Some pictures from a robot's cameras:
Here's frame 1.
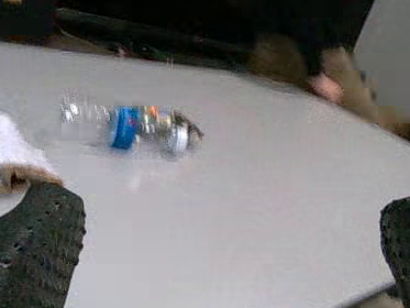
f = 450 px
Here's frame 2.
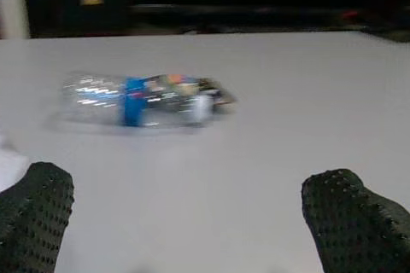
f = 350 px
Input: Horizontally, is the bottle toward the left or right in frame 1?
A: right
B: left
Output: B: left
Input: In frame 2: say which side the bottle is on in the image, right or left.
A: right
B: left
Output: B: left
